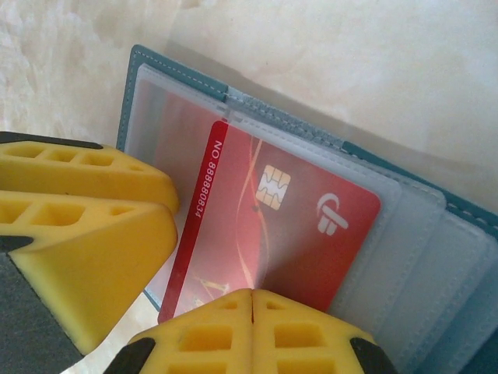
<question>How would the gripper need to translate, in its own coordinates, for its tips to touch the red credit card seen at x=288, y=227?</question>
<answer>10 mm to the right; 27 mm up; 2 mm forward</answer>
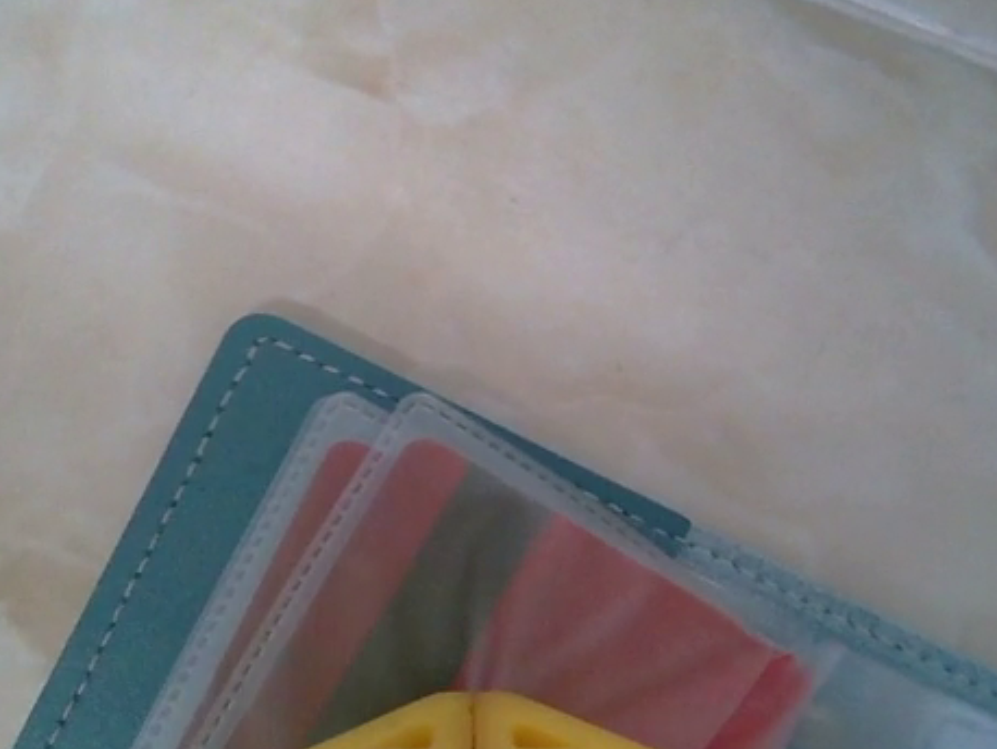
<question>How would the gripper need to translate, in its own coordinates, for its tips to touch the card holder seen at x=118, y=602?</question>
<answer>41 mm to the left; 10 mm up; 11 mm forward</answer>
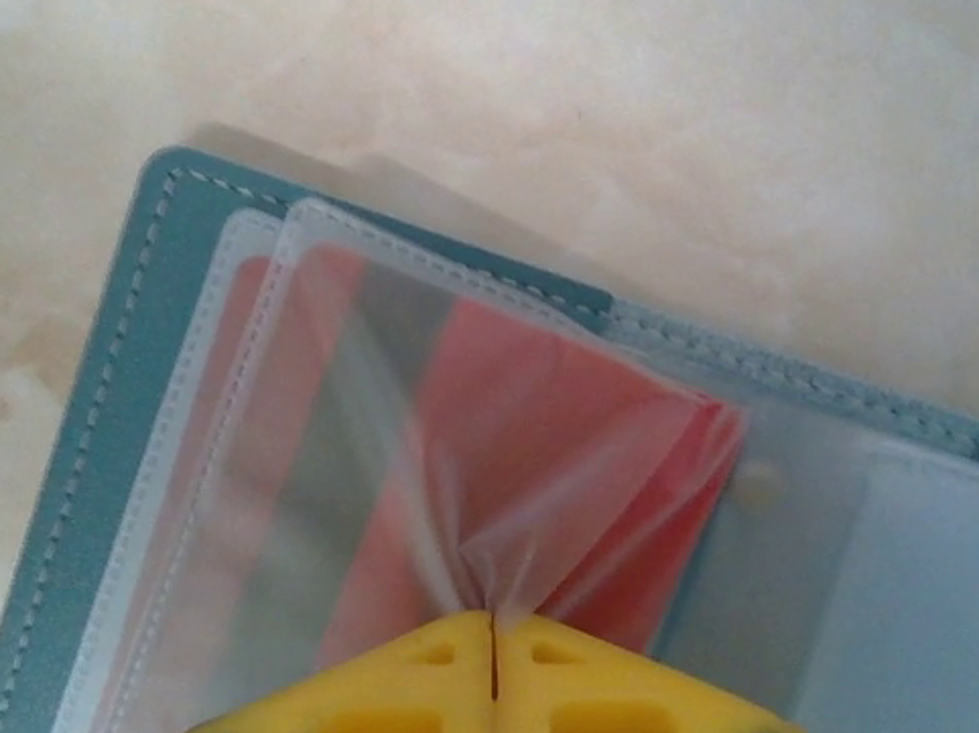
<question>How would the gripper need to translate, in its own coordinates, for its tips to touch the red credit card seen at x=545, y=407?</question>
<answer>7 mm to the right; 24 mm up; 16 mm forward</answer>
